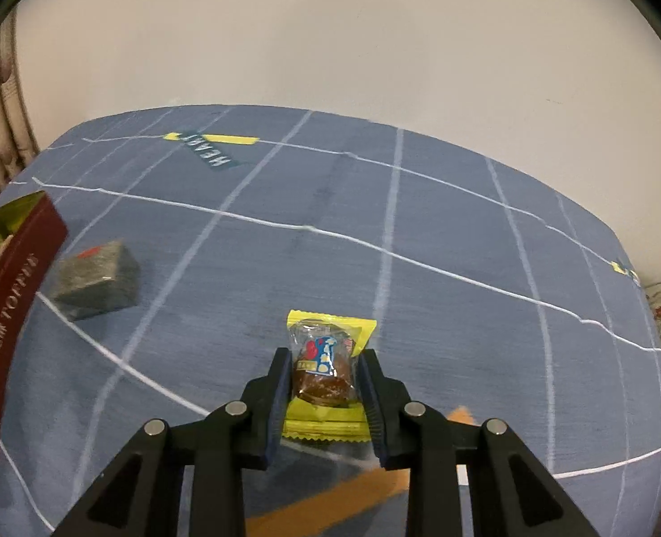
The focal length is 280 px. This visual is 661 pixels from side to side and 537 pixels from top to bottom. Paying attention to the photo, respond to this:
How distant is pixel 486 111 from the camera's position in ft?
0.908

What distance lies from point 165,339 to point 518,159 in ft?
1.457

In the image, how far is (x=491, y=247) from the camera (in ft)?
0.648

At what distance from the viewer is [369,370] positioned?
0.311 feet

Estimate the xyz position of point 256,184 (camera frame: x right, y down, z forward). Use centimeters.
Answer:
(-6.2, -7.1, 21.8)

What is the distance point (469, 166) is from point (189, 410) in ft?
1.167

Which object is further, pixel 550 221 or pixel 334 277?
pixel 550 221

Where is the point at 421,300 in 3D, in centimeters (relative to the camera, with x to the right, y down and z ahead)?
(5.4, 1.9, 15.7)

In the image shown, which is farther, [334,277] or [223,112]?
[223,112]

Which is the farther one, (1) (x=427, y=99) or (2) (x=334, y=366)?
(1) (x=427, y=99)

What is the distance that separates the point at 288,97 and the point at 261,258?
0.977ft

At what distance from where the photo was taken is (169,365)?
0.380ft

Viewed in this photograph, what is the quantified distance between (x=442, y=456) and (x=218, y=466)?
0.181 ft

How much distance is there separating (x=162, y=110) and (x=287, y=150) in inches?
12.72

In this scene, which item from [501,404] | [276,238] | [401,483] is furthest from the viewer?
[276,238]

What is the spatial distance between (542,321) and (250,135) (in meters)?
0.338

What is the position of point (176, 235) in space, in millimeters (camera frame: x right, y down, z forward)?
(-109, -25, 174)

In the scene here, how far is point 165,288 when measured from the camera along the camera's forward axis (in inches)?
5.70

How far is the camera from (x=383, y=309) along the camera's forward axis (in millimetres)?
151

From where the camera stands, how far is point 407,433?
0.220 ft

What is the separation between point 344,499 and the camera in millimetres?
85

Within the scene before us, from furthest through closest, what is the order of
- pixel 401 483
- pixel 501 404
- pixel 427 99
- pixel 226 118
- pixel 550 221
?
1. pixel 226 118
2. pixel 427 99
3. pixel 550 221
4. pixel 501 404
5. pixel 401 483

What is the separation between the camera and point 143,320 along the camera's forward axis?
12.9 cm
